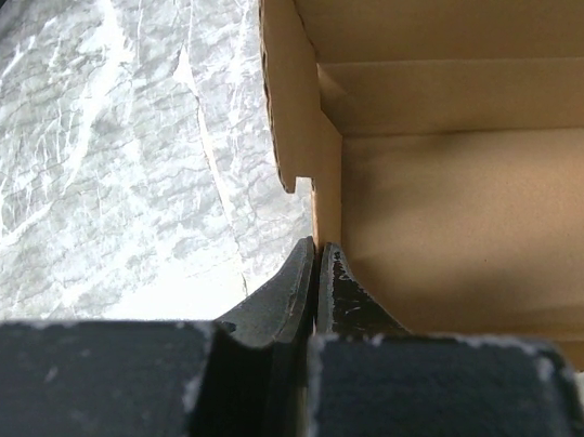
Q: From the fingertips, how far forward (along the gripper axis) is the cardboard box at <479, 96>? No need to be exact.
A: about 5 cm
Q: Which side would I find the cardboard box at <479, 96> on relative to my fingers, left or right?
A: right
